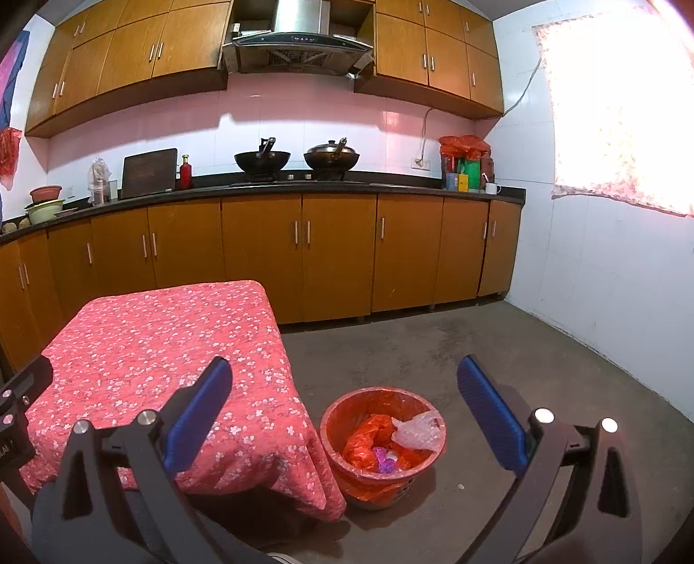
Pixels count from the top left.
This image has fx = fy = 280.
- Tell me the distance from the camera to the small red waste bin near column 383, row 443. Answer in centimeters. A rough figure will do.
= 60
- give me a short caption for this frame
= Gripper view of a home kitchen
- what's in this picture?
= A kitchen with wooden cabinets along a curved counter, two pans under a range hood, a cloth-covered table and a bin on the floor, with two blue-padded gripper fingers in the foreground.
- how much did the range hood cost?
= Can't tell from a photo
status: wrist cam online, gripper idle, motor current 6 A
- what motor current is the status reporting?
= The status reports a motor current of 6 A.
